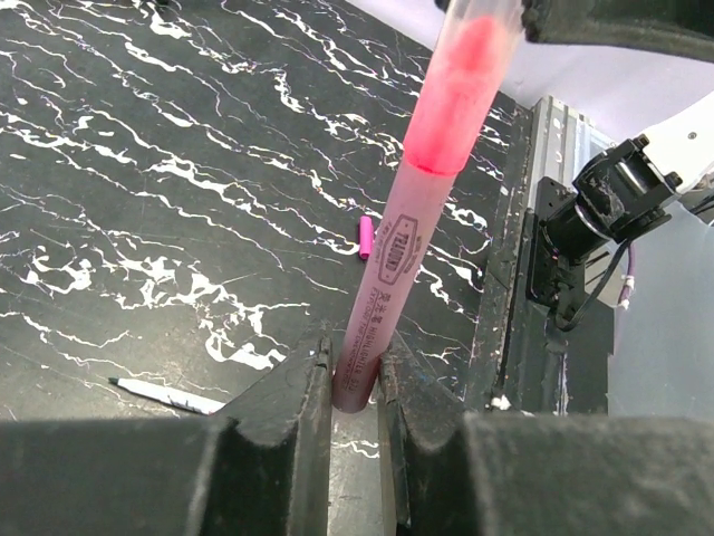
How much is the distance from pixel column 482, row 409 to pixel column 609, row 380 (mm)? 165 mm
What is the depth value of pixel column 310, row 293 (mm)? 412 mm
What's the camera depth reading for pixel column 483, row 50 (mm)? 71 mm
Does pixel column 387, row 327 appear deeper in the image than pixel column 154, row 156? (Y/N) N
